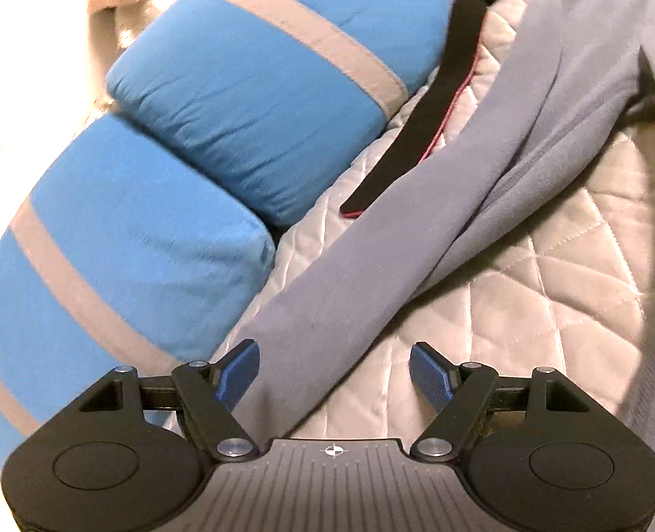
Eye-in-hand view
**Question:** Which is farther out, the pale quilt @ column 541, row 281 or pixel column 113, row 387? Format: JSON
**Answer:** {"answer": "pale quilt @ column 541, row 281"}

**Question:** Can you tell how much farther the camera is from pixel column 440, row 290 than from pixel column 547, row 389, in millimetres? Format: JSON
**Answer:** {"answer_mm": 79}

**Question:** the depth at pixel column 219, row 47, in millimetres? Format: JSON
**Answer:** {"answer_mm": 310}

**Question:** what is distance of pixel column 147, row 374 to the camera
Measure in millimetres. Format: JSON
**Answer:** {"answer_mm": 337}

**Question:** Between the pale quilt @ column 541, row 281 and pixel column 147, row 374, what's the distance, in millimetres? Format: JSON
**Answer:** {"answer_mm": 385}

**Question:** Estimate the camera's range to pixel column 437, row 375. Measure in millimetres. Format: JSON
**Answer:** {"answer_mm": 102}

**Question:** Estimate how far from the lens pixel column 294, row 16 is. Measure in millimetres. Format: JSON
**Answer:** {"answer_mm": 311}

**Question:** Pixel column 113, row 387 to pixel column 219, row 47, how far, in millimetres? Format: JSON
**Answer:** {"answer_mm": 367}

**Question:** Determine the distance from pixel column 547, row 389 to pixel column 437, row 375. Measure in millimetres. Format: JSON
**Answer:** {"answer_mm": 37}

